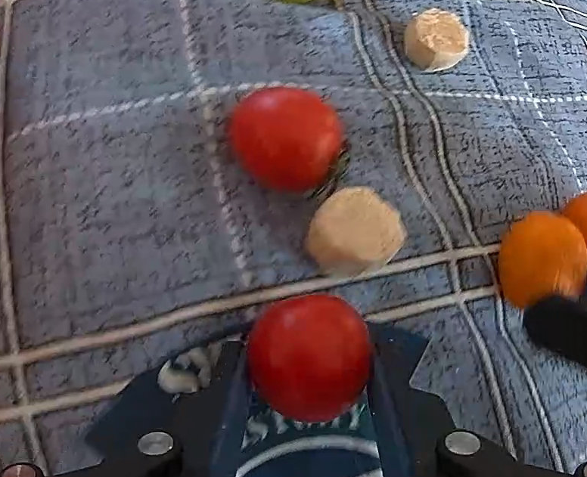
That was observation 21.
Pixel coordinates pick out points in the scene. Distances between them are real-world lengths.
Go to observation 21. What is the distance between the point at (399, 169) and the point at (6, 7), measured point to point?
16.9 centimeters
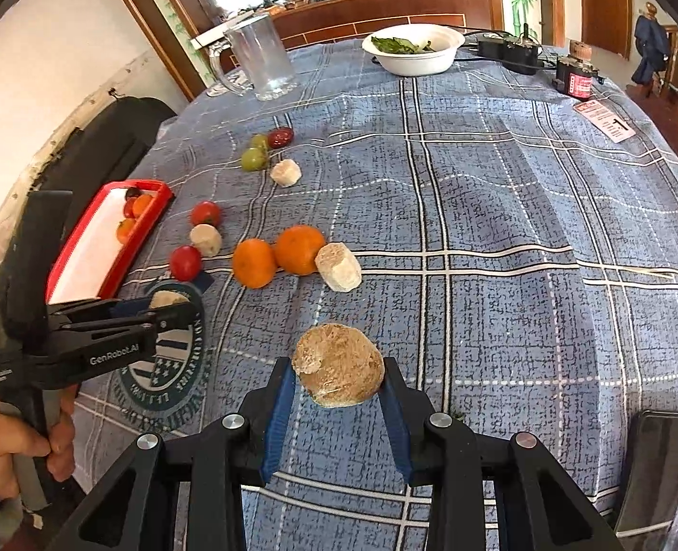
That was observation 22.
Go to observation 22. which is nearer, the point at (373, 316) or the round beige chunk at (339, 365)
the round beige chunk at (339, 365)
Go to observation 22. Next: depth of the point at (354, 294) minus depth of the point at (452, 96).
-7.1 centimeters
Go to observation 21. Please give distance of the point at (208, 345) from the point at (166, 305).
1.6 centimeters
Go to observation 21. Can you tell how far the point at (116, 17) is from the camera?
15.4 centimeters
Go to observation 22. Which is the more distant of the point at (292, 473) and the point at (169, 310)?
the point at (169, 310)
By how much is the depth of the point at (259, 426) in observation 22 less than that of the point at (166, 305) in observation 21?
5.4 centimeters
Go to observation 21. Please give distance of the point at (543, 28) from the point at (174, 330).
24.0 centimeters
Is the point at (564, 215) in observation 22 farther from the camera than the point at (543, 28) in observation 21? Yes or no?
no
